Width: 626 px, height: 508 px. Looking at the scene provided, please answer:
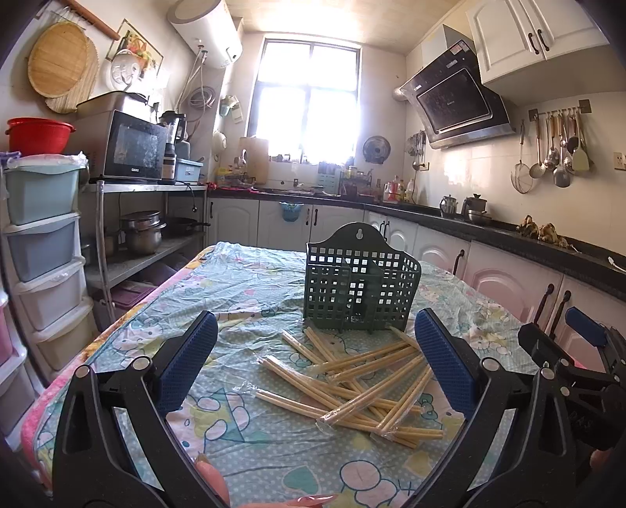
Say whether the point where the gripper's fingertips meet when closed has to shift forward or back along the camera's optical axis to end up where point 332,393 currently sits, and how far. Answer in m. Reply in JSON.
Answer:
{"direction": "forward", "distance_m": 0.089}

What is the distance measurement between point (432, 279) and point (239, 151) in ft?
6.97

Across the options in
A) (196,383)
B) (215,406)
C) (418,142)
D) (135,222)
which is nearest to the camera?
(215,406)

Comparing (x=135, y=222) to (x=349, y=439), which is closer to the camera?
(x=349, y=439)

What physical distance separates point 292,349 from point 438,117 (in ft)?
6.04

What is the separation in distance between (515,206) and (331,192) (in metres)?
1.70

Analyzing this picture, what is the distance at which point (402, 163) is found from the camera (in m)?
2.31

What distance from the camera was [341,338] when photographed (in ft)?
1.11

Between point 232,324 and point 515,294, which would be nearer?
point 232,324

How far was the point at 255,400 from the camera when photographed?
20.6cm

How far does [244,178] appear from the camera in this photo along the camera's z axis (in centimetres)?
210.7

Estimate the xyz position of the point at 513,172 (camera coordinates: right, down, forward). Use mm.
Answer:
(1080, -410, 907)

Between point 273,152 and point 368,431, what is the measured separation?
244.9 centimetres

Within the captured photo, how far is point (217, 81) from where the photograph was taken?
5.597ft

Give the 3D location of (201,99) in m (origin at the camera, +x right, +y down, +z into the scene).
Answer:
(-0.958, -1.293, 1.631)

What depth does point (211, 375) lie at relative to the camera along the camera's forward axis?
227 mm

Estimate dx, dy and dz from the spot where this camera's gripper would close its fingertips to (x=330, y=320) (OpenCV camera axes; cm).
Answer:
(2.8, 7.5, 22.9)

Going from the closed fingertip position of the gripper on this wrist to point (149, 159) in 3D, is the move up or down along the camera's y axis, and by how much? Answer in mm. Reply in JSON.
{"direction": "up", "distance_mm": 434}

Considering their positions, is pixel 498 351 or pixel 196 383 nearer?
pixel 196 383

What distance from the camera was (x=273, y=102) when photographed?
7.228 feet

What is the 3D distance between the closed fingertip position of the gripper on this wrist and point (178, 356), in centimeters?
7.7

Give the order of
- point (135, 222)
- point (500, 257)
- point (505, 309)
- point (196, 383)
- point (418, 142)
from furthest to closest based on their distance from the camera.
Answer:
point (418, 142) > point (135, 222) > point (500, 257) > point (505, 309) > point (196, 383)

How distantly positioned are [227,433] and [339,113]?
2.67 m

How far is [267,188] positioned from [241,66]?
4.816 ft

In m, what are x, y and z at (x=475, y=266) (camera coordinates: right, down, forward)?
(0.539, 0.059, 0.667)

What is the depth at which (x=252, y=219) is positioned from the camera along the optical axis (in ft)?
5.92

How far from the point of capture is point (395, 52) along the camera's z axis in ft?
6.72
